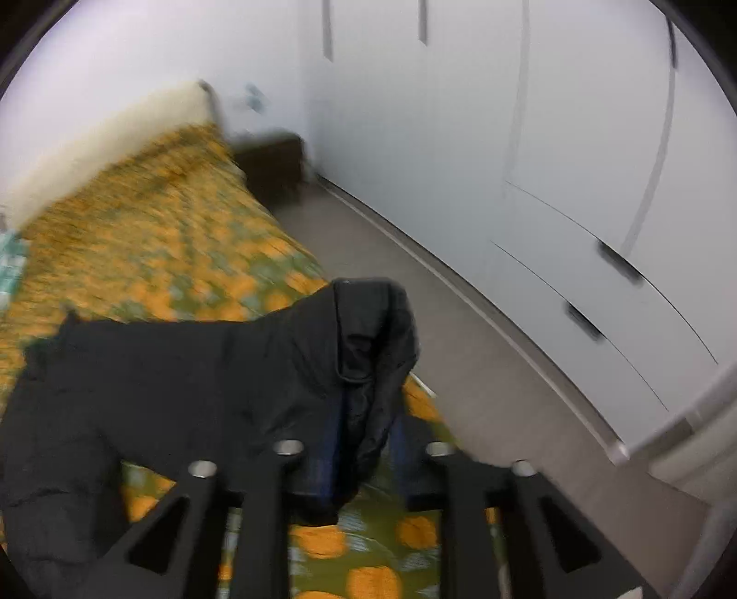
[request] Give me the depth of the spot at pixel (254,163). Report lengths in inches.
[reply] 50.6 in
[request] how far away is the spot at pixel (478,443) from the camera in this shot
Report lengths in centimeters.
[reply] 75.0 cm
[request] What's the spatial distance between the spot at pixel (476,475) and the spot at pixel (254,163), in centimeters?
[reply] 162.6 cm
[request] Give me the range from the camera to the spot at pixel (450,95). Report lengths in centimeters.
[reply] 71.5 cm
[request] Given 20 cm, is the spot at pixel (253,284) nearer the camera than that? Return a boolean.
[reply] False
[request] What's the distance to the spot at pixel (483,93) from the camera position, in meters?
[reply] 0.611 m
